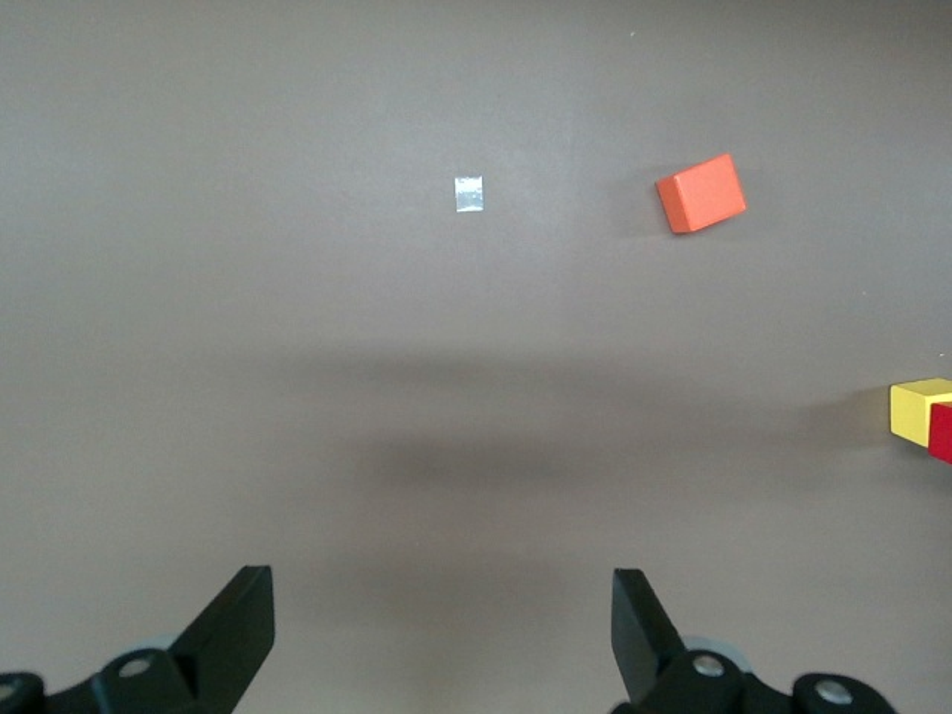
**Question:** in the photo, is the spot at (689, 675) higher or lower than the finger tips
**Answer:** lower

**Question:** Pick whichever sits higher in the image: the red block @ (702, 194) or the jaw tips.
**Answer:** the red block @ (702, 194)

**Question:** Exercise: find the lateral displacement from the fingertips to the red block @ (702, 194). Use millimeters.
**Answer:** right by 193mm

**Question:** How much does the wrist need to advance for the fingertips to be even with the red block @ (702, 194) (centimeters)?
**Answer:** 32.5cm

